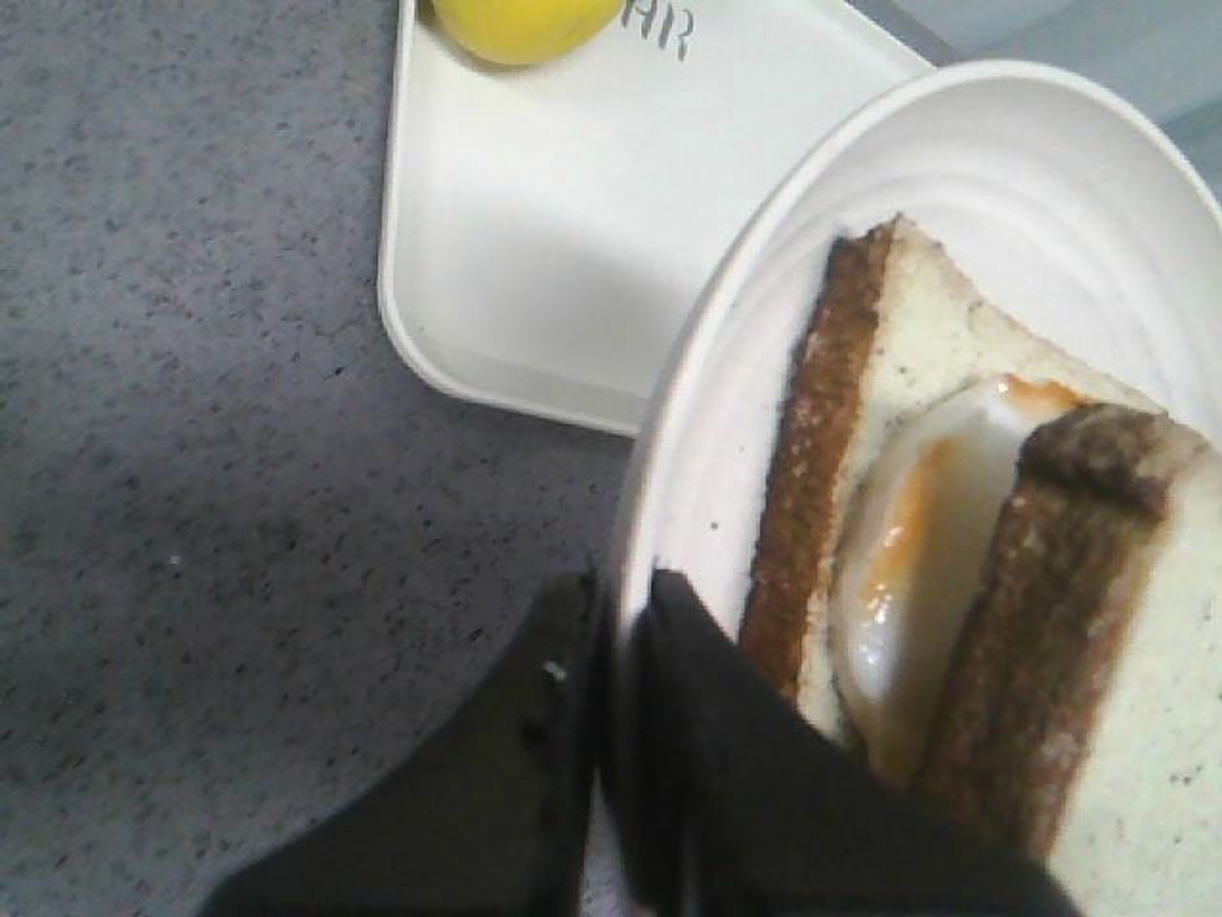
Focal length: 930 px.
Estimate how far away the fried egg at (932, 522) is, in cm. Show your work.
Actual span ≈ 5.9 cm
Edges: (847, 723), (995, 377)
Span in the image = √((995 - 847)² + (723 - 377)²) = 376 px
Distance = focal length · actual span / span in the image = 930 · 5.9 / 376 = 14.6 cm
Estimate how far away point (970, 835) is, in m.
0.062
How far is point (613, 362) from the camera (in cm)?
35.0
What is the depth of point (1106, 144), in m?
0.175
